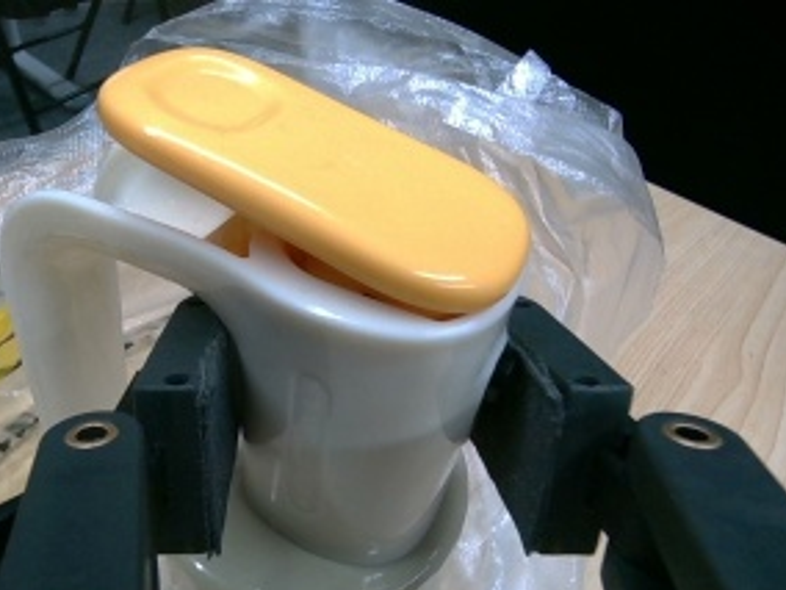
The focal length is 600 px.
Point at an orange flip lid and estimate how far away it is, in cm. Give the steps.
Position in the image: (366, 200)
Edges: (117, 76), (518, 276)
Size in pixels = sqrt((518 - 117)^2 + (276 - 76)^2) = 448 px
Physical size ≈ 6.3 cm
Depth = focal length * physical size / size in pixels = 600 * 6.3 / 448 = 8.4 cm
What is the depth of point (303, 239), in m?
0.077
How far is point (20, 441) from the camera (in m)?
0.221
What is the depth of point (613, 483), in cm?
7.5
